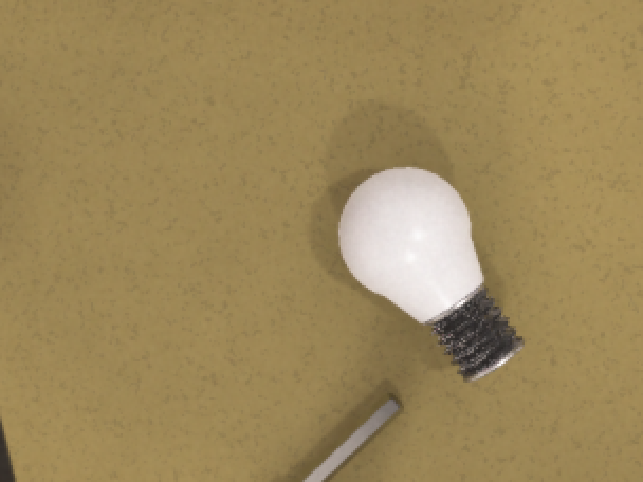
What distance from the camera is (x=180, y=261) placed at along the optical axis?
9.73 inches

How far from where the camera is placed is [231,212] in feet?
0.801

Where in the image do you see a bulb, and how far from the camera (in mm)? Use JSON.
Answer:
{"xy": [426, 265], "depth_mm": 210}

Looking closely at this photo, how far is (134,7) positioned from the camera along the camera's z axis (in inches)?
9.62

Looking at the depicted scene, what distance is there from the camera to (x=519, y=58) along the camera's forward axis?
0.756ft

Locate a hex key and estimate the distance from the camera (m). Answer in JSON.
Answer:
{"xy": [331, 466], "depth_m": 0.239}

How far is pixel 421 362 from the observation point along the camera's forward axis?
23.9 centimetres

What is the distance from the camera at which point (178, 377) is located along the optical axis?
0.819 feet
